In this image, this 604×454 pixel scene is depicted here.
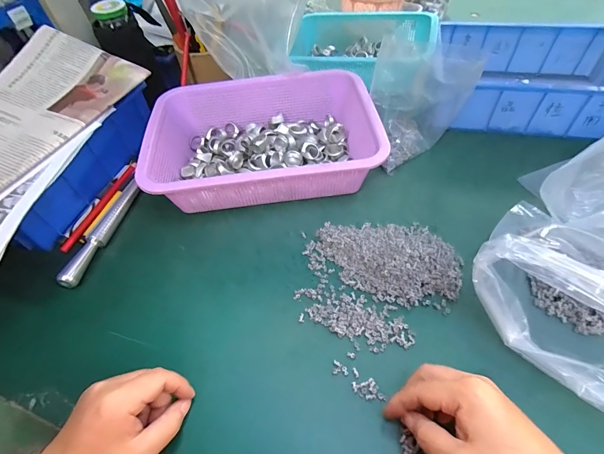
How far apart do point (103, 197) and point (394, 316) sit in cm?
42.4

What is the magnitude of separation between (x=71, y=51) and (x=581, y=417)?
73.2 centimetres

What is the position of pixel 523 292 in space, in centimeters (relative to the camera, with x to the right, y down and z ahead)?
(23.8, 7.0, 35.6)

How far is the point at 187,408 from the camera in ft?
0.987

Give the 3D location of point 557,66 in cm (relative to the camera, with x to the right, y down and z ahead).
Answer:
(45.6, -28.6, 59.1)

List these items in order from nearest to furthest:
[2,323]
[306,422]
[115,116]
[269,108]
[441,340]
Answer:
[306,422], [441,340], [2,323], [115,116], [269,108]

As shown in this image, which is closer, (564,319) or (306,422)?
(306,422)

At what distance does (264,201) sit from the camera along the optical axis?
0.453 meters

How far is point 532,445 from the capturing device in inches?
8.14

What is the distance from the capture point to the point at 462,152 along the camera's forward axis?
0.495 m

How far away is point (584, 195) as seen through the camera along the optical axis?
1.299 feet

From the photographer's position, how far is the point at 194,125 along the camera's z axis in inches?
20.27

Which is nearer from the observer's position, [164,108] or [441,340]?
[441,340]

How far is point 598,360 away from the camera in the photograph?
0.302 m

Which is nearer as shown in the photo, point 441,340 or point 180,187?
point 441,340

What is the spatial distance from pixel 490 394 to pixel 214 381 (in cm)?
23.9

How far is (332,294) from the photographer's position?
36.7 centimetres

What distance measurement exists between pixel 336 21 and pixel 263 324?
0.594 m

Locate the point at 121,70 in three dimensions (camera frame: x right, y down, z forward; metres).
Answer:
(-0.253, -0.219, 0.465)

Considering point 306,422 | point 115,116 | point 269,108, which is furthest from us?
point 269,108

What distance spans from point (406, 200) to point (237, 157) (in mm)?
240

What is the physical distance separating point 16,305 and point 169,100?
32.5cm

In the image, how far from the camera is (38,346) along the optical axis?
357 millimetres
